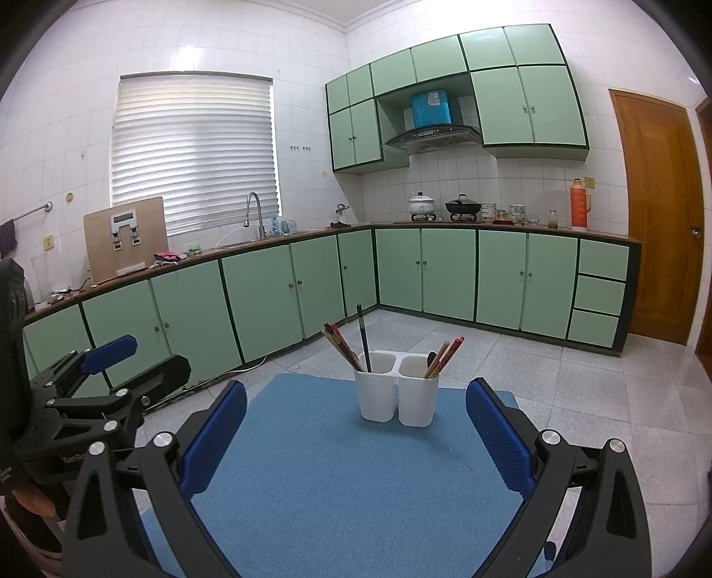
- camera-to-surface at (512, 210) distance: 1.56m
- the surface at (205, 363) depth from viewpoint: 1.42m
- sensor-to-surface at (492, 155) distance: 1.87m
